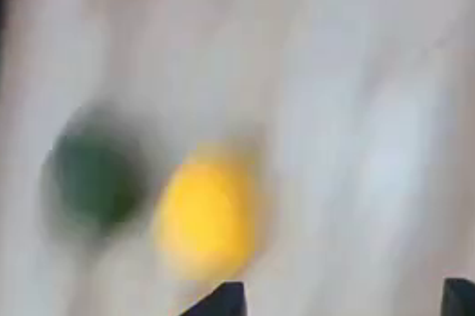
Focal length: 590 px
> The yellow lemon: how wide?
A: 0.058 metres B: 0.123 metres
A
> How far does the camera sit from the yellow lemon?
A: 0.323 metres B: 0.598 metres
A
